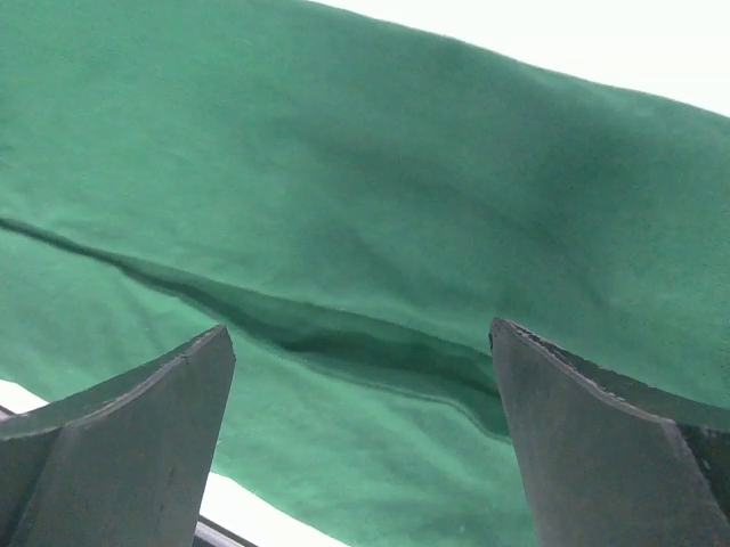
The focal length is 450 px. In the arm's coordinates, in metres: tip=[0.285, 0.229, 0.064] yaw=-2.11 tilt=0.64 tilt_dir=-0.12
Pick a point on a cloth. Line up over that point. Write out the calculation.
Cloth: pixel (342, 171)
Where the gripper would land: (404, 275)
Gap right in the picture ≈ -0.029 m
Gap up in the picture ≈ 0.047 m
Picture right, in the arm's axes = (cos(yaw), sin(yaw)) = (cos(-2.11), sin(-2.11)) = (-0.513, -0.858)
Picture up, in the arm's axes = (-sin(yaw), cos(yaw)) = (0.858, -0.513)
Move = gap right · picture right + gap up · picture up = -0.029 · (-0.513, -0.858) + 0.047 · (0.858, -0.513) = (0.055, 0.001) m
Target = tip + move = (0.285, 0.229) + (0.055, 0.001) = (0.340, 0.230) m
Distance to move = √(0.055² + 0.001²) = 0.055 m
Lined up before moving (within 0.02 m)? 0.055 ≥ 0.02, so no
